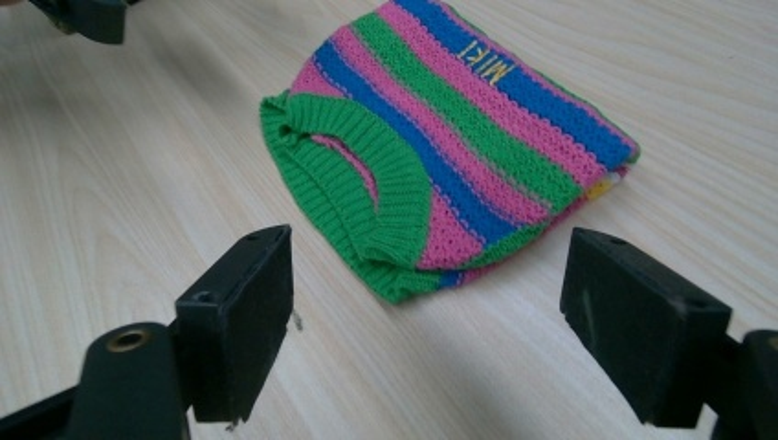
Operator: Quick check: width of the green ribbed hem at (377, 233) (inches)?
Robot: Approximately 2.3 in.
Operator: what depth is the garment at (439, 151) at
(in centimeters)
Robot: Roughly 18.7 cm from the viewpoint.
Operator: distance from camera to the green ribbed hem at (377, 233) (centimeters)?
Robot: Roughly 17.3 cm.
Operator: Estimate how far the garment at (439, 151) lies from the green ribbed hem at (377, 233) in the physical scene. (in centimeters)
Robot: ~5.0 cm
